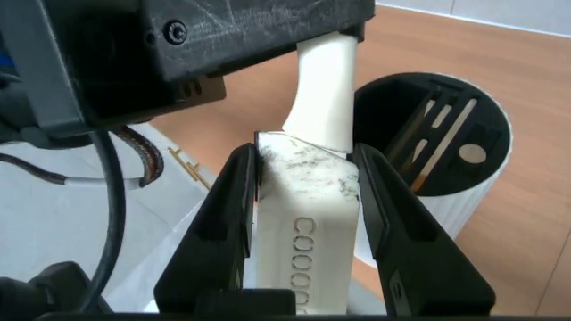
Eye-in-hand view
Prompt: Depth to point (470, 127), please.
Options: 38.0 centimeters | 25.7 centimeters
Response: 25.7 centimeters

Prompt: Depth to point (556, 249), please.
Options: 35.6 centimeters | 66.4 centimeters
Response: 35.6 centimeters

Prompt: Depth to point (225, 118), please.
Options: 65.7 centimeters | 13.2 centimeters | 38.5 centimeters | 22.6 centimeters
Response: 65.7 centimeters

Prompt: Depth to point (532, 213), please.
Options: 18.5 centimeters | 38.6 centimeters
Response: 38.6 centimeters

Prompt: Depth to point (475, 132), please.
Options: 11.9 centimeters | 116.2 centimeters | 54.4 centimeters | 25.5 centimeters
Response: 25.5 centimeters

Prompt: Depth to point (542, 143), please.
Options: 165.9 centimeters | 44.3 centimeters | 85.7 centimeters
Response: 44.3 centimeters

